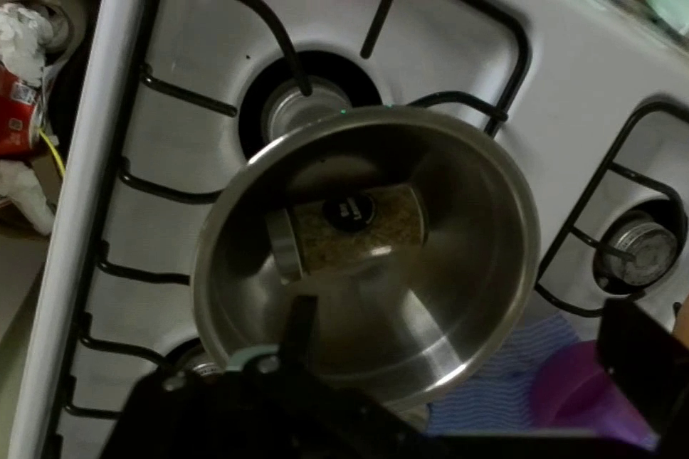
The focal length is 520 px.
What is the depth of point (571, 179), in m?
0.406
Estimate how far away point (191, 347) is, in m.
0.419
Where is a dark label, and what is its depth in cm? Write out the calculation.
Location: (349, 210)
Edge pixels: (326, 219), (375, 208)
Span in pixels = √((375 - 326)² + (219 - 208)²) = 50 px
Physical span ≈ 2.9 cm
Depth = focal length × physical span / span in pixels = 520 × 2.9 / 50 = 30.2 cm
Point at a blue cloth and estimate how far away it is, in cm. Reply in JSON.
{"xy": [485, 406], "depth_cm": 46.3}
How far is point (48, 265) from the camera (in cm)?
35.1
